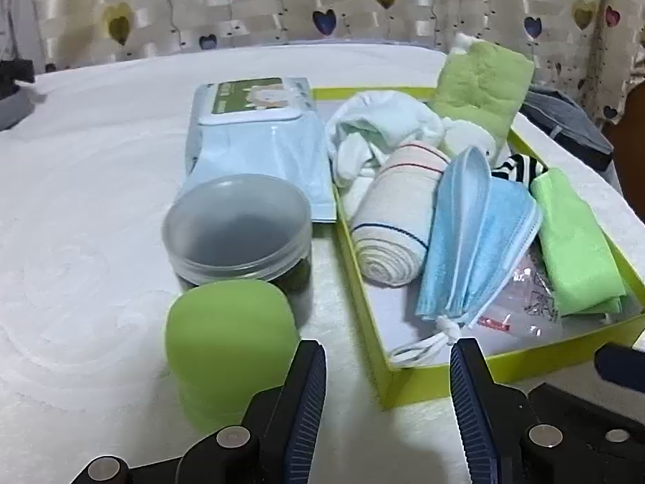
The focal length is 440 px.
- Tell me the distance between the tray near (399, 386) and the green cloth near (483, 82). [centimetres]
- ~19.3 cm.
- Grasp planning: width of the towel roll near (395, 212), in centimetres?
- ~3.8 cm.
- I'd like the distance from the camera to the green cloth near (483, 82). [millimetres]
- ~266 mm.
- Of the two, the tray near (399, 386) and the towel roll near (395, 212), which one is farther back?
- The towel roll.
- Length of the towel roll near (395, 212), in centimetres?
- ~8.3 cm.
